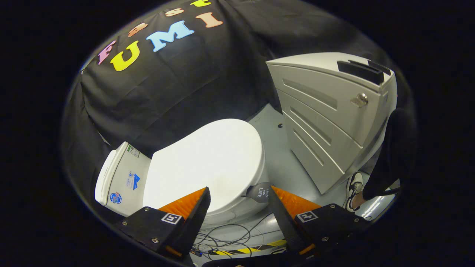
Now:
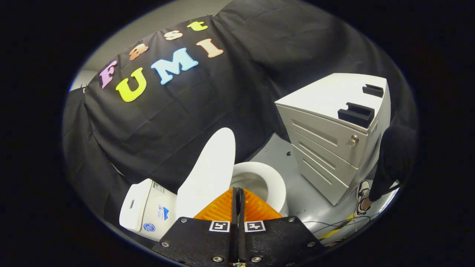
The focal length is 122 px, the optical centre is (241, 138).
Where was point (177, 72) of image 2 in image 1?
[171, 40]
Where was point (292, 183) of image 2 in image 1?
[279, 159]
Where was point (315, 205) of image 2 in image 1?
[301, 189]
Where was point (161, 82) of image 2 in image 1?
[154, 50]
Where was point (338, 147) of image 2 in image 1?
[337, 112]
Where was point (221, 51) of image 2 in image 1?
[220, 22]
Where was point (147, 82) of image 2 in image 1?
[141, 51]
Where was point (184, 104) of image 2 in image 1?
[174, 68]
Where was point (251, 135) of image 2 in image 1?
[242, 104]
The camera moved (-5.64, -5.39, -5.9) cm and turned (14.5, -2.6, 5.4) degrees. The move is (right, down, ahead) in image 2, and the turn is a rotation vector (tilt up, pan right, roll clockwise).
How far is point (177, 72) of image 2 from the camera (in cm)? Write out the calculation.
Match in image 1: (171, 40)
Lens distortion: too large to triangulate
Depth ~ 76.5 cm
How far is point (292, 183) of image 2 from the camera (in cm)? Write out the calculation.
Match in image 1: (279, 159)
Lens distortion: too large to triangulate
Depth ~ 66.7 cm
